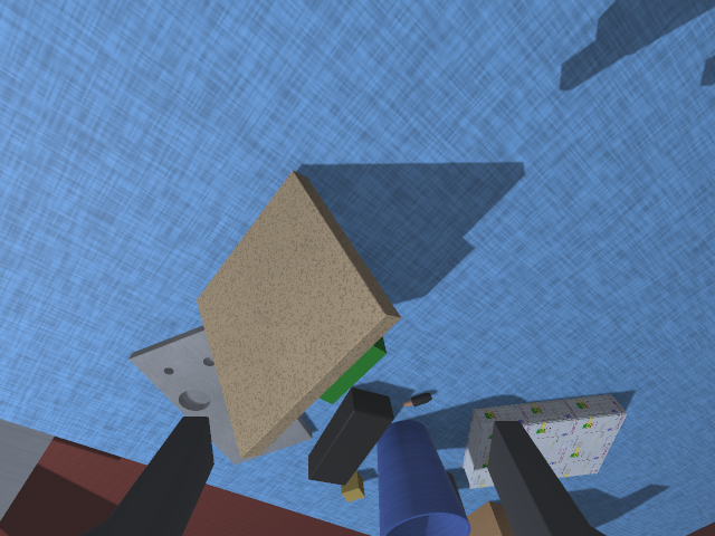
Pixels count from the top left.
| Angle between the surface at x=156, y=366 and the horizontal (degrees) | 0 |
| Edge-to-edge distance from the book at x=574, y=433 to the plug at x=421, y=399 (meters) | 0.06 |
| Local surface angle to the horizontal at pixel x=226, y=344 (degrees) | 63 |
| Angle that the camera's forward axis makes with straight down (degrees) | 31 |
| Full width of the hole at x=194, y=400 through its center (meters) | 0.03 |
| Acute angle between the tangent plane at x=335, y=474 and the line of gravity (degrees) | 90 |
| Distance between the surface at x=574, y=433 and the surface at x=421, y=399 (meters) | 0.20 |
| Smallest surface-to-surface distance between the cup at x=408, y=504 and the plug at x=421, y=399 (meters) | 0.03 |
